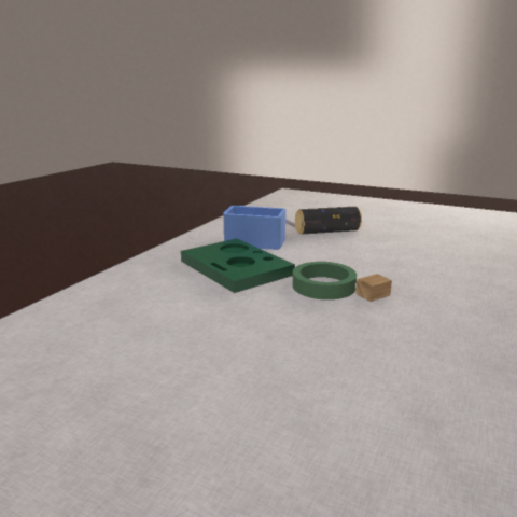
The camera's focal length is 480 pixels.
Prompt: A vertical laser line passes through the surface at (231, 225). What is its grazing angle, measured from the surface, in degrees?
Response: 0 deg.

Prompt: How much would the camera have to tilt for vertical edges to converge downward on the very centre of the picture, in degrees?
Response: 70 deg.

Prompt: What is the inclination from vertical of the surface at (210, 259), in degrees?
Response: 88 deg.

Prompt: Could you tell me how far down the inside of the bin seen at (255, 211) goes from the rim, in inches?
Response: 2 in.

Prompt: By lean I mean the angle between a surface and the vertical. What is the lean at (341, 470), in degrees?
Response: 90 deg.

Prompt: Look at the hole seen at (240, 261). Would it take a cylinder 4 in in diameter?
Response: No.

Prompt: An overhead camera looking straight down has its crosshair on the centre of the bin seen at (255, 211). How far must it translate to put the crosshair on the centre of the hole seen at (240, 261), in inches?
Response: 7 in.

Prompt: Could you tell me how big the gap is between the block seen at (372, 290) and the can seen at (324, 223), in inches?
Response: 11 in.

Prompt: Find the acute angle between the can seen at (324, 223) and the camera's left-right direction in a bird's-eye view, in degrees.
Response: 13 deg.

